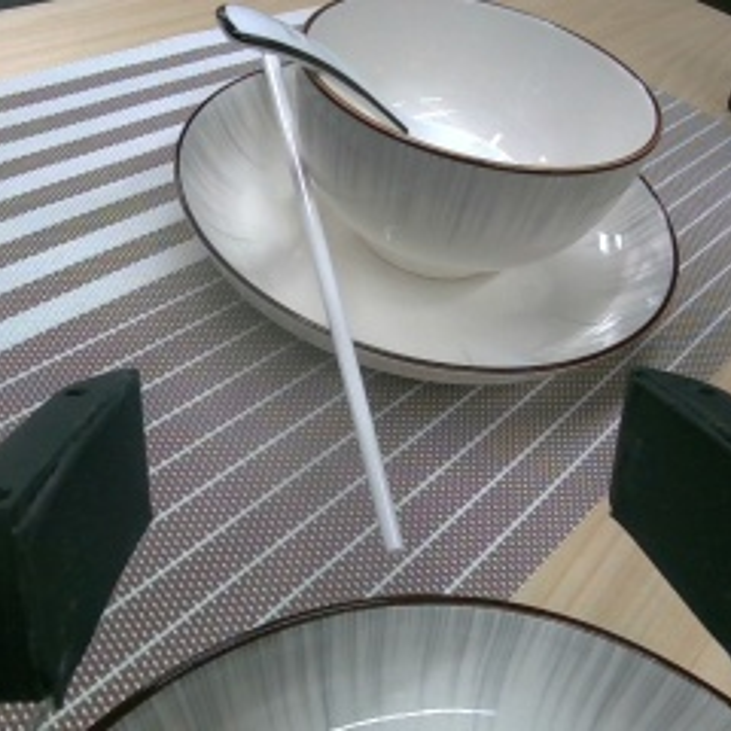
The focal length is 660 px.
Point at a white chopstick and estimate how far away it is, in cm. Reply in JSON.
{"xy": [345, 357], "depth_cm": 17.1}
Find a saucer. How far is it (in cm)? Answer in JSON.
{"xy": [507, 327], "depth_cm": 22.9}
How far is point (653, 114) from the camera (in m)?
0.20
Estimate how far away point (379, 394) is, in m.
0.21
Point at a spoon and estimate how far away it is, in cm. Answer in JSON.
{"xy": [281, 38], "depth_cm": 17.4}
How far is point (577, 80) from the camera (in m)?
0.24
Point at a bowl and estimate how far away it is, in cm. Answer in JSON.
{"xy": [479, 71], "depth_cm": 25.2}
